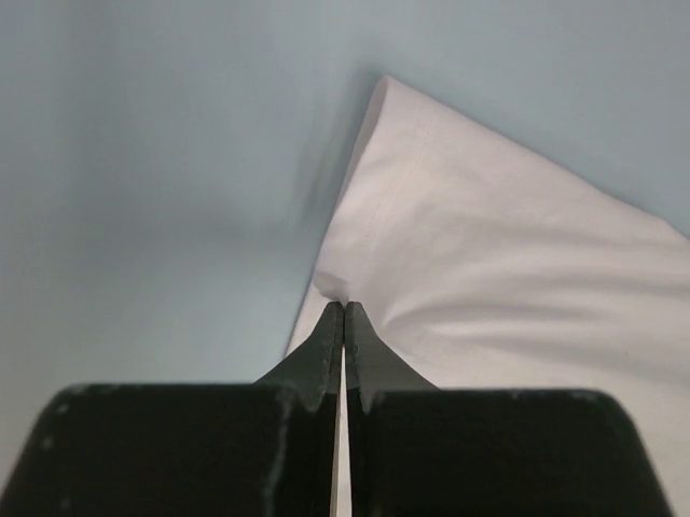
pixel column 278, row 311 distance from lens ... 19.4cm
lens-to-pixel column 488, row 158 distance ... 19.5cm
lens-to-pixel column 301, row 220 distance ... 18.7cm
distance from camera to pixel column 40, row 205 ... 15.9cm
